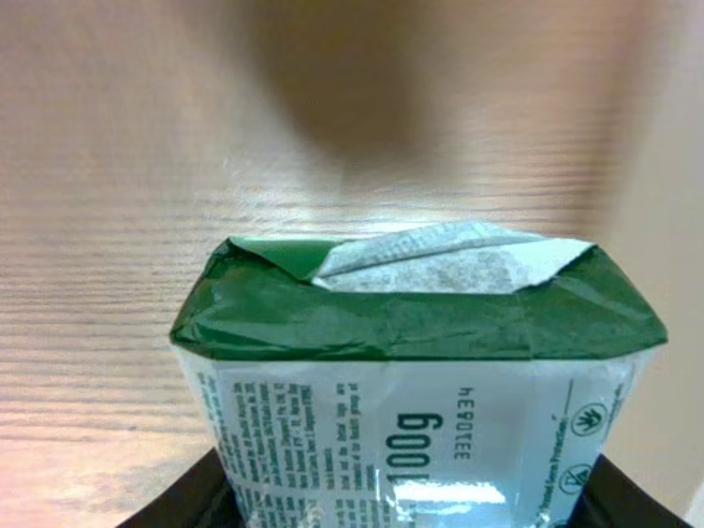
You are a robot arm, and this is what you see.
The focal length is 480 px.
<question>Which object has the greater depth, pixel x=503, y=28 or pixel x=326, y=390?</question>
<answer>pixel x=503, y=28</answer>
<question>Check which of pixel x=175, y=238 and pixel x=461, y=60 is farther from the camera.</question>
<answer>pixel x=175, y=238</answer>
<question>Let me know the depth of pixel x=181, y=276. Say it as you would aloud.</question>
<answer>seven inches</answer>
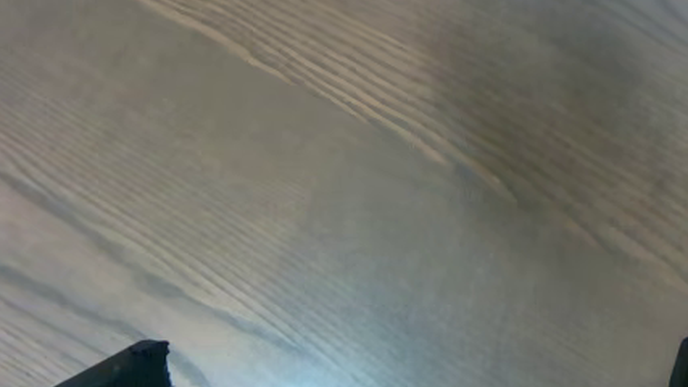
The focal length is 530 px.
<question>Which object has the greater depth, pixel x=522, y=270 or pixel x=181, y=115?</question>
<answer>pixel x=181, y=115</answer>
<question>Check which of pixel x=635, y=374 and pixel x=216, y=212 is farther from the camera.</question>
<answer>pixel x=216, y=212</answer>
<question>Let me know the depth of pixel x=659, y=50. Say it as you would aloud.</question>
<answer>seventeen inches</answer>
